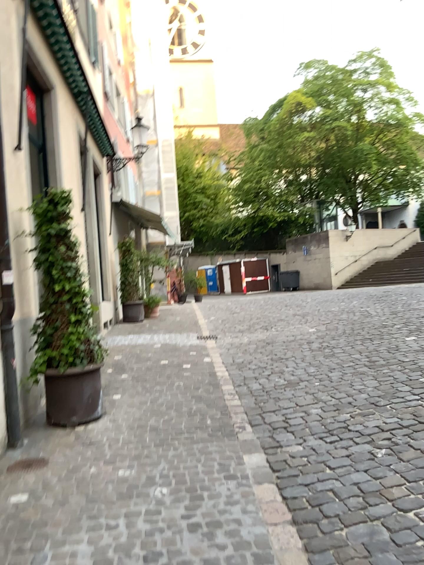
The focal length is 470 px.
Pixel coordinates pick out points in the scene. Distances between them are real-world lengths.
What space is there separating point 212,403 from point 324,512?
2.11 metres

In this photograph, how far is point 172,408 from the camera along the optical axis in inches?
177

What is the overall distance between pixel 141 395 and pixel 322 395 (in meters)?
1.86

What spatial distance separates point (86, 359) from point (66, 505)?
1.68 m

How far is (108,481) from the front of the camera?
121 inches

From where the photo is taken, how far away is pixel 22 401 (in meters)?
4.34

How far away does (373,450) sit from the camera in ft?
10.7

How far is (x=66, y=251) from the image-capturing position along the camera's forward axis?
440 centimetres

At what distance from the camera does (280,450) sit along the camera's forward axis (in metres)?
3.44

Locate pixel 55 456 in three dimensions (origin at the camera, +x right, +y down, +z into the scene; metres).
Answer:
(-1.18, 1.32, 3.52)

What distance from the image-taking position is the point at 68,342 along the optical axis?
4246 mm

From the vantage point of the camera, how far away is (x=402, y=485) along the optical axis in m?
2.75

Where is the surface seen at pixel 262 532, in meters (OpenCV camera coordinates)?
(0.26, 1.31, 2.45)

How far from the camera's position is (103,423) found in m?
4.16

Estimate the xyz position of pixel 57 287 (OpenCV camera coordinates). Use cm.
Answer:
(-143, 6, 432)

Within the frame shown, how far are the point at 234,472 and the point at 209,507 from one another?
457 mm

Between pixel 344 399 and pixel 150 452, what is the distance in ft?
6.37
